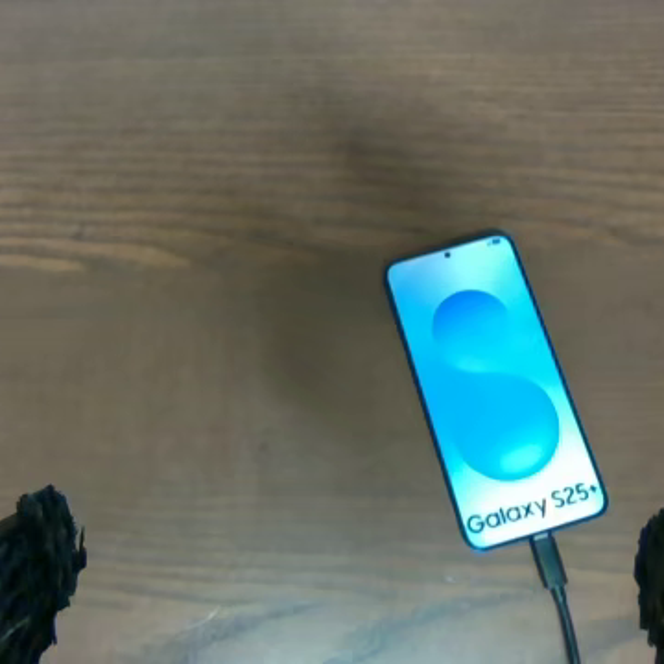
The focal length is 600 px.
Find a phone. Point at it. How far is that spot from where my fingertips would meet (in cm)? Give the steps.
Where the fingertips would meet: pixel (351, 544), depth ≈ 9.5 cm
Phone: pixel (522, 478), depth ≈ 30.1 cm
Forward = object depth − fingertip depth = 30.1 − 9.5 = 20.6 cm
Right of the fingertips ≈ 8.4 cm
Down from the fingertips ≈ 4.0 cm
Total distance = √(forward² + right² + down²) = √(20.6² + 8.4² + 4.0²) = 22.6 cm
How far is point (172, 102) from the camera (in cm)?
37.6
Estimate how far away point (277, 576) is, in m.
0.301
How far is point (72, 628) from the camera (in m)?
0.296
